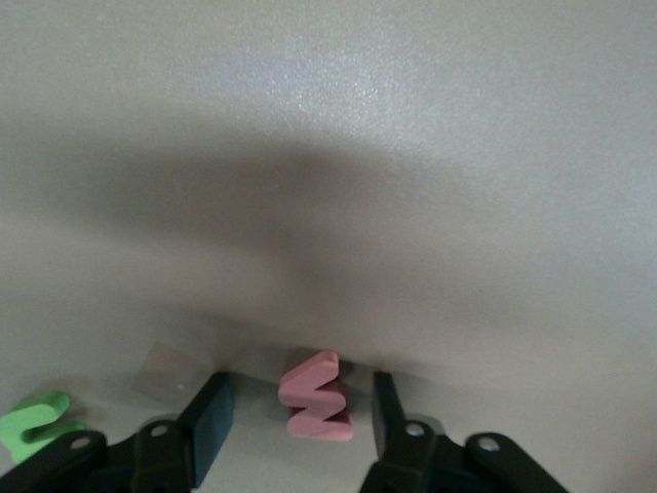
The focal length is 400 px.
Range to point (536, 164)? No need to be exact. Approx. 5 inches.
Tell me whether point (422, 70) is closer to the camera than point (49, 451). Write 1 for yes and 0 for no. 0
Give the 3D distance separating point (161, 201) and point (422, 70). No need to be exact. Approx. 4 inches.
